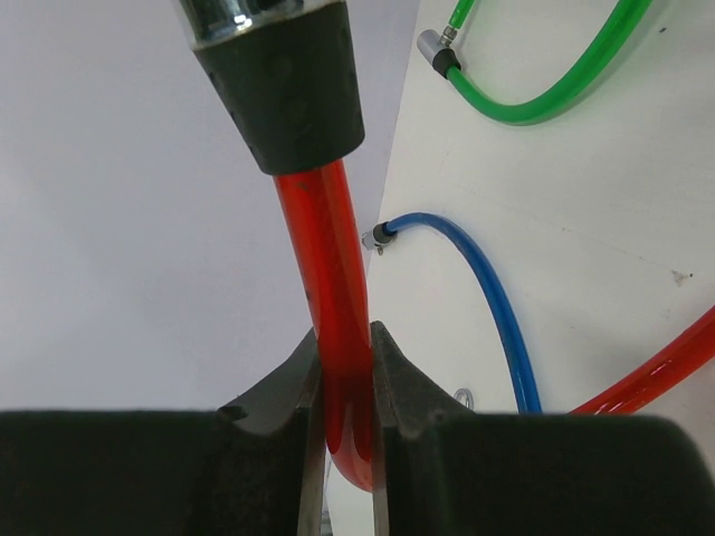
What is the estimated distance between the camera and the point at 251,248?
0.567 m

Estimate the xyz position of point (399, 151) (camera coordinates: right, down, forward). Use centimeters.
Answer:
(4.7, -15.1, 53.2)

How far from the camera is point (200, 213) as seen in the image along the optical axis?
1.762ft

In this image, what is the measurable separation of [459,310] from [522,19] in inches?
8.54

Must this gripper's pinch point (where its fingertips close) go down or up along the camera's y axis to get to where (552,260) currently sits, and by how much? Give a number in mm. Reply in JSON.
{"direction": "up", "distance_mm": 26}

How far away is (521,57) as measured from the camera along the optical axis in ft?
0.978

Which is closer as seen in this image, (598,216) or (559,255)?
(598,216)

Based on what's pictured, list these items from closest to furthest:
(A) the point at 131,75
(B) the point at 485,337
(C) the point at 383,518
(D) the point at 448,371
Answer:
(C) the point at 383,518 < (B) the point at 485,337 < (D) the point at 448,371 < (A) the point at 131,75

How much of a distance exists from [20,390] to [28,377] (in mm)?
21

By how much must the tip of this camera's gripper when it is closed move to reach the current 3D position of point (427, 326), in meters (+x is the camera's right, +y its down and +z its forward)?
(0.066, 0.031, 0.259)

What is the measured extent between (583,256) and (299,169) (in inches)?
8.10

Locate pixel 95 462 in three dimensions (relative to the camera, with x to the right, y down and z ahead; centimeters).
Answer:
(-2.0, 1.4, 3.2)

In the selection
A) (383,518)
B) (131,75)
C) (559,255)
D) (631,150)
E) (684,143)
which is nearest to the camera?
(383,518)

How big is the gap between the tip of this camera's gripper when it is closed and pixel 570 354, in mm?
143

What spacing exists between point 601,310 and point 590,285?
0.60 inches

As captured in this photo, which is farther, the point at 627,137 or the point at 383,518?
the point at 627,137

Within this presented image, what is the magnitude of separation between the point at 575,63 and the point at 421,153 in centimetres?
24.1

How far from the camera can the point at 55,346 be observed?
0.551m

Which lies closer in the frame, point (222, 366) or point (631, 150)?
point (631, 150)

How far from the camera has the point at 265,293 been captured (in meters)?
0.591

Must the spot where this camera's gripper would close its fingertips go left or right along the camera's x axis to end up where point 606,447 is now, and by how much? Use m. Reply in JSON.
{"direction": "right", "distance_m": 0.022}

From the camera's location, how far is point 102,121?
1.573 feet

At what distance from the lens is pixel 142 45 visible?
0.464 metres

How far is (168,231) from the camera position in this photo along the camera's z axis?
536 mm

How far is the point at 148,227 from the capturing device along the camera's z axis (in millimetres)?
528

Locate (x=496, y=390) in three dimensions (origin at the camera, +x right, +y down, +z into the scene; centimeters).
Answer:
(9.1, 7.8, 29.1)

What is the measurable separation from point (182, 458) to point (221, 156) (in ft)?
1.756
